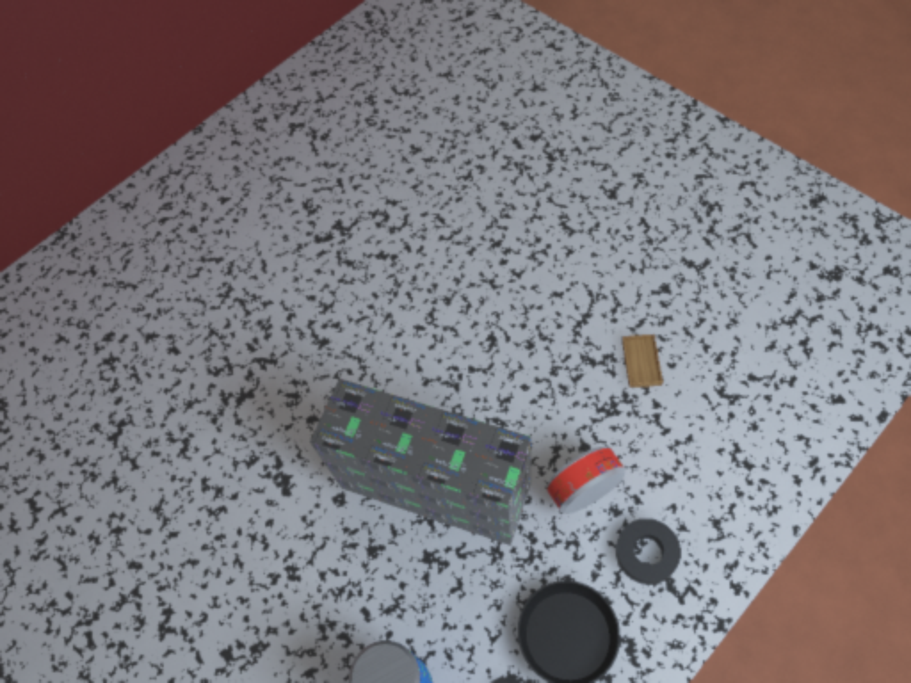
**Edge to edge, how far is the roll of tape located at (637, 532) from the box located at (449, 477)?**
10.9 cm.

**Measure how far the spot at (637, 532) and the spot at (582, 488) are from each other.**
9.2 cm.

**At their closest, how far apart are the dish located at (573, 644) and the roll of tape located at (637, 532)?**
3.9 cm.

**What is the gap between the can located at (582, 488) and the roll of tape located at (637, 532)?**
4.1 cm.

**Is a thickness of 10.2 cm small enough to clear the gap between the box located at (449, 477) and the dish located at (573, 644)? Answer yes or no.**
No.

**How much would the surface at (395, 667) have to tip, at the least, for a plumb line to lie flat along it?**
90 degrees.

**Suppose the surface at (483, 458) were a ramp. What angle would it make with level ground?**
0 degrees.

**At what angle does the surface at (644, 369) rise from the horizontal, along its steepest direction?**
0 degrees.

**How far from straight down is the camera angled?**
28 degrees.

